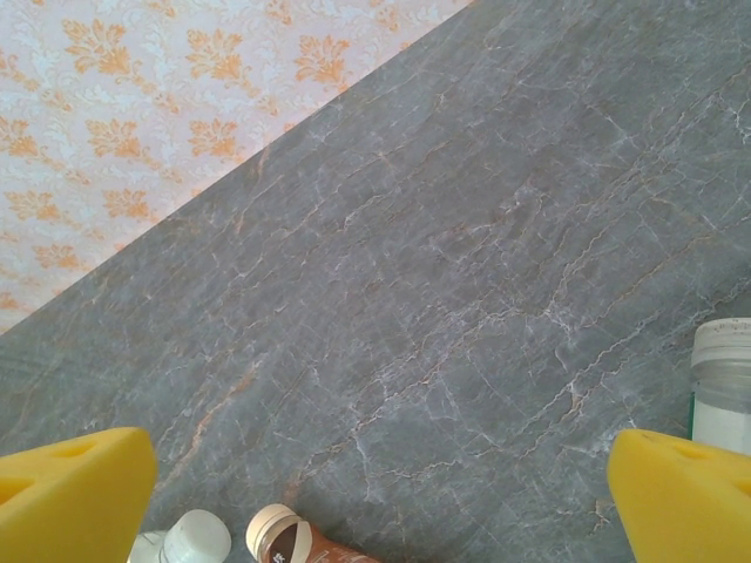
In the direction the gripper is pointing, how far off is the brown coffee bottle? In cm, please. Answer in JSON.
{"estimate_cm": 10.2}
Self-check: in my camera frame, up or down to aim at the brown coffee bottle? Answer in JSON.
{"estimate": "down"}
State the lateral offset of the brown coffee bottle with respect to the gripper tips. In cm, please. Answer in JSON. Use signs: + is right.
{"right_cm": -6.0}
